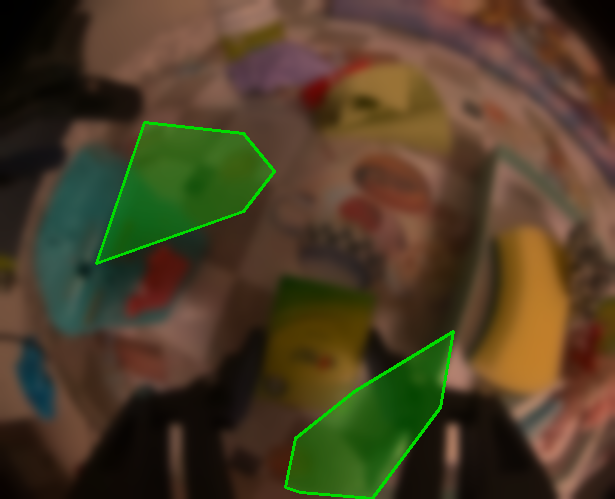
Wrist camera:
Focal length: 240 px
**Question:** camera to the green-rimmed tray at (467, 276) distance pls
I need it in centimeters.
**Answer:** about 10.6 centimetres

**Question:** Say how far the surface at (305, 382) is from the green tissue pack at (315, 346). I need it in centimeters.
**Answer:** about 1.8 centimetres

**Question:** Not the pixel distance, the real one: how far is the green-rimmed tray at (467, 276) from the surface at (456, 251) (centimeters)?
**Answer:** about 2.8 centimetres

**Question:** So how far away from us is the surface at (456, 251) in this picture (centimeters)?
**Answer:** about 12.7 centimetres

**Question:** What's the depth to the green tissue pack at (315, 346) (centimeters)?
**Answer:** about 10.3 centimetres

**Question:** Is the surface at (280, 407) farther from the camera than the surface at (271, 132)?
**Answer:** no

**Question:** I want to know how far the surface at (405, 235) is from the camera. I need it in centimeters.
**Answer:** about 13.1 centimetres

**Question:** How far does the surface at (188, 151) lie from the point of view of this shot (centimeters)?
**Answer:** about 15.6 centimetres

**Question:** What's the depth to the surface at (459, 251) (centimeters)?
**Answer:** about 12.7 centimetres

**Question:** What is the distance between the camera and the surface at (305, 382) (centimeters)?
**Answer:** about 10.0 centimetres

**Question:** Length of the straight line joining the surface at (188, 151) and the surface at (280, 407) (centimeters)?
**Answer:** about 19.9 centimetres

